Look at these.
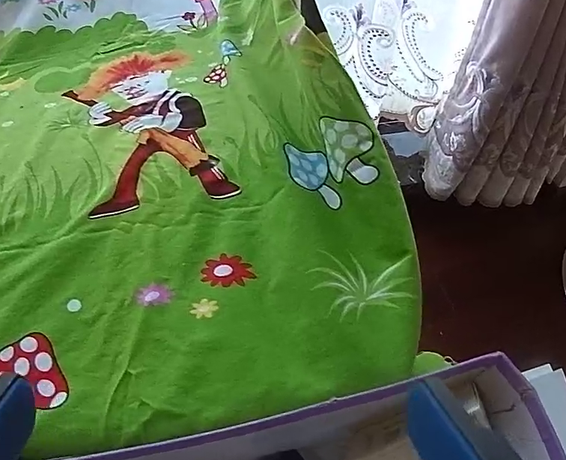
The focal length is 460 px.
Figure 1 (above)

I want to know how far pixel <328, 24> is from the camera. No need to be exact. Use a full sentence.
The distance from the camera to pixel <328, 24> is 0.86 m.
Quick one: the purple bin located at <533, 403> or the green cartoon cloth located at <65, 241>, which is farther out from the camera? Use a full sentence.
Out of the green cartoon cloth located at <65, 241> and the purple bin located at <533, 403>, the one further from the camera is the green cartoon cloth.
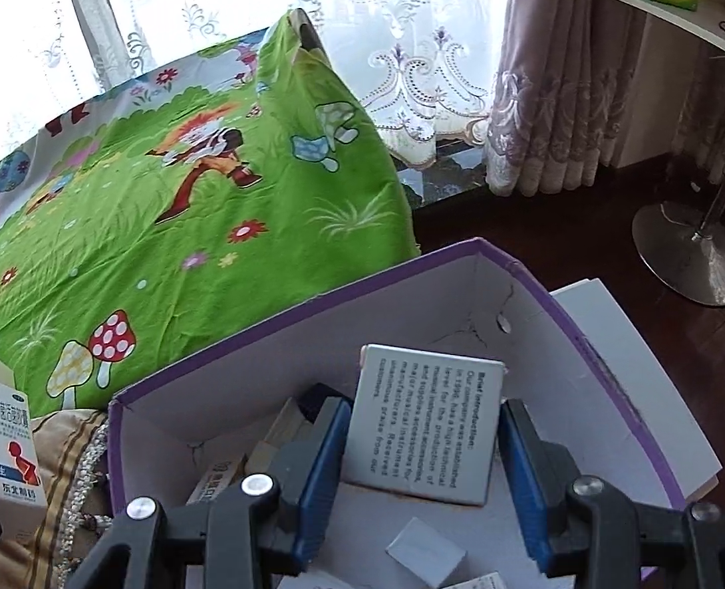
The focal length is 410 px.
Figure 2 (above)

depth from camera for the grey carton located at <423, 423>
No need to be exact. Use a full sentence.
The grey carton located at <423, 423> is at a depth of 0.10 m.
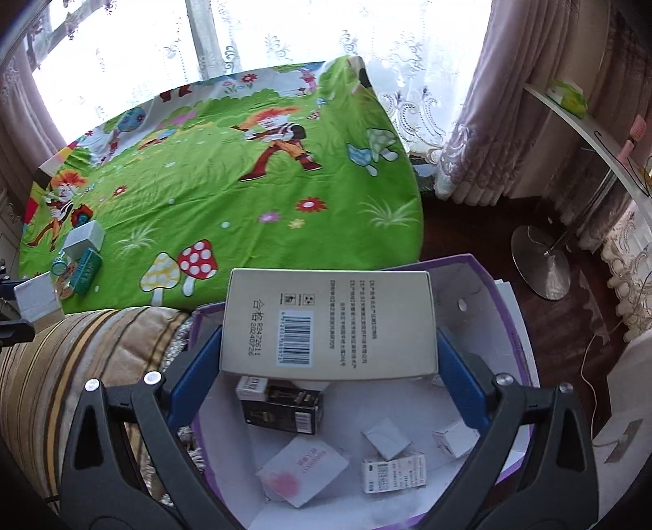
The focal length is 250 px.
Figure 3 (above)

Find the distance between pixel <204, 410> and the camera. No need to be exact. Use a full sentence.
In this image, the depth of pixel <204, 410> is roughly 0.18 m.
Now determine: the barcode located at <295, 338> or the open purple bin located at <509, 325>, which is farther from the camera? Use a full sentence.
Between the barcode located at <295, 338> and the open purple bin located at <509, 325>, the one lying at greater depth is the open purple bin.
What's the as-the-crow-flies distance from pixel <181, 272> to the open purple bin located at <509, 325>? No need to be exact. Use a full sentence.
The straight-line distance between pixel <181, 272> and the open purple bin located at <509, 325> is 0.36 m.
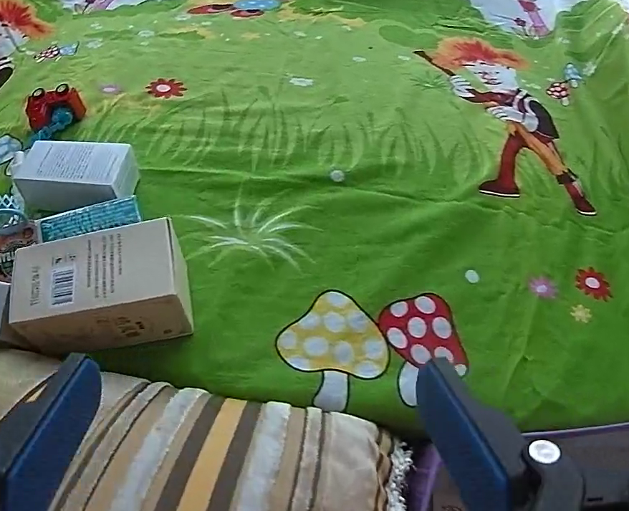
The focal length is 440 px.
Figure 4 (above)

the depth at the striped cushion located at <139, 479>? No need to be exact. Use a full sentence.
In this image, the depth of the striped cushion located at <139, 479> is roughly 0.15 m.
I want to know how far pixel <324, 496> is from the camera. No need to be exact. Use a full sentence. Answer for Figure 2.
The depth of pixel <324, 496> is 0.09 m.
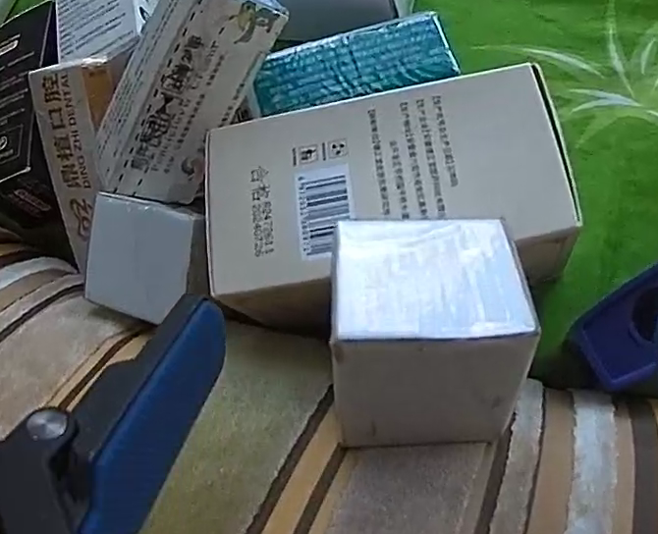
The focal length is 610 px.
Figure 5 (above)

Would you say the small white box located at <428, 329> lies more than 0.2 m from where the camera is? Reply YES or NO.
NO
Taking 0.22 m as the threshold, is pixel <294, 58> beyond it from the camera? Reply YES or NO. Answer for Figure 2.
YES
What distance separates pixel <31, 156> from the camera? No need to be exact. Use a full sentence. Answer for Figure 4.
The depth at pixel <31, 156> is 0.27 m.
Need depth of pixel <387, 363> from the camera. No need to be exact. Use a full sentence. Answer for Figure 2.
The distance from the camera to pixel <387, 363> is 0.11 m.
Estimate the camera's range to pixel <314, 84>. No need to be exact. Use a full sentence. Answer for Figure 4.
Along the camera's viewing axis, pixel <314, 84> is 0.39 m out.
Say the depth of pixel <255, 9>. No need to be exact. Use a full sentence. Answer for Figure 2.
Pixel <255, 9> lies at roughly 0.63 m from the camera.
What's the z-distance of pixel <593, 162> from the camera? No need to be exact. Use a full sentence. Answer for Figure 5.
The camera sees pixel <593, 162> at a depth of 0.19 m.
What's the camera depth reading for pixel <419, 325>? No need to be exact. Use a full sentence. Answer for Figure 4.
Along the camera's viewing axis, pixel <419, 325> is 0.26 m out.
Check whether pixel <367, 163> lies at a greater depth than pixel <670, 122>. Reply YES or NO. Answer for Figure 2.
NO
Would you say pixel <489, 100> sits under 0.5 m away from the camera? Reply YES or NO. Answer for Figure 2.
NO
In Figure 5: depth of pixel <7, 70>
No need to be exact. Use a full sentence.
In camera coordinates, pixel <7, 70> has a depth of 0.22 m.
